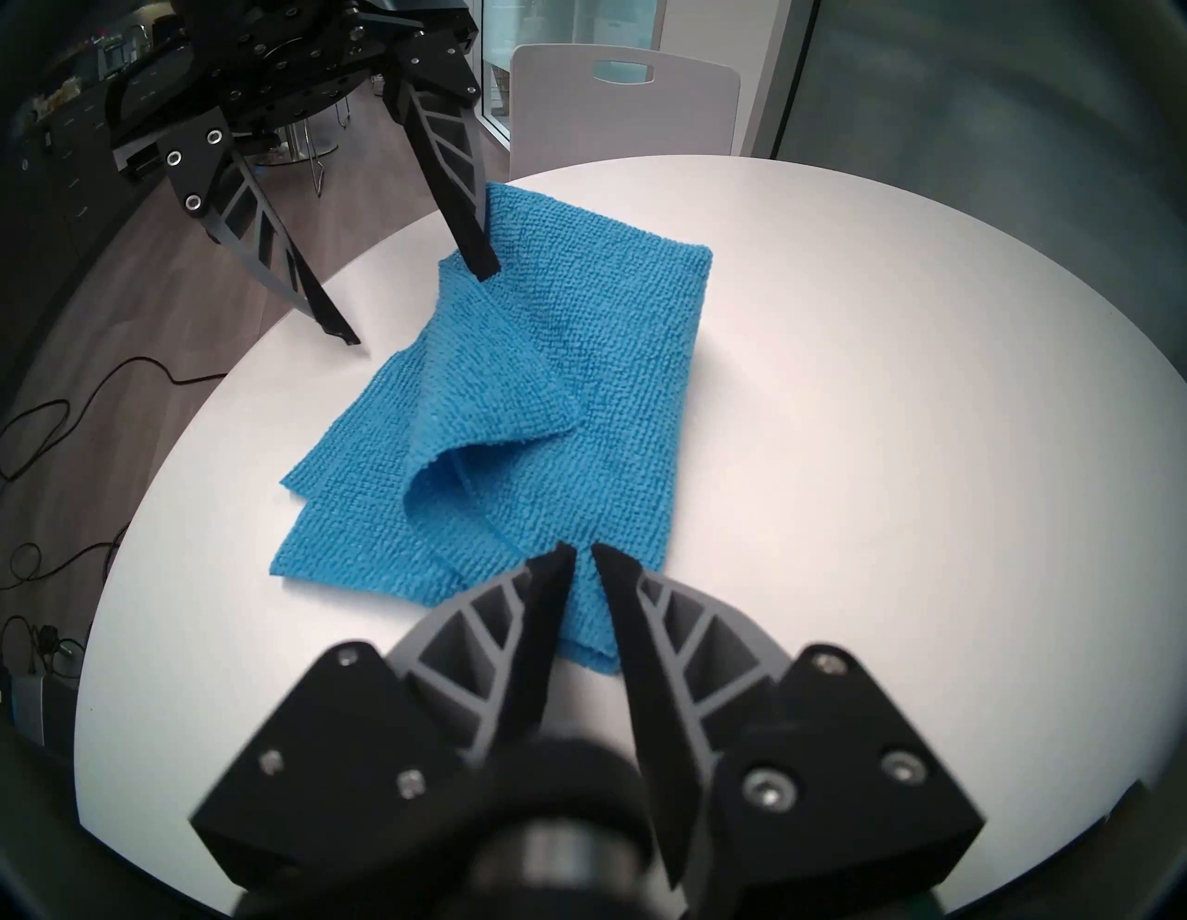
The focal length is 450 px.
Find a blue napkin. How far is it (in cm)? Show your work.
Pixel: (578, 360)
Endpoints: (374, 374), (677, 465)
Apparent span = √((677 − 374)² + (465 − 374)²) = 316 px
True span ≈ 11.0 cm
Distance = focal length × true span ÷ apparent span = 450 × 11.0 ÷ 316 = 15.7 cm
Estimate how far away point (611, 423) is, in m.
0.143
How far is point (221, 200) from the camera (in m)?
0.131
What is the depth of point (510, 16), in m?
2.394
